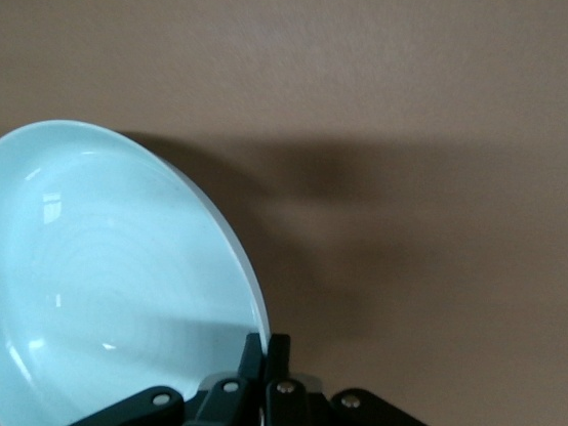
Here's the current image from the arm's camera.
the surface at [560, 386] range from camera: 8.5 inches
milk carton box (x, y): milk carton box not visible
spatial distance the surface at [146, 410] to the surface at [313, 121]: 5.5 inches
pixel of the plate: [100, 277]
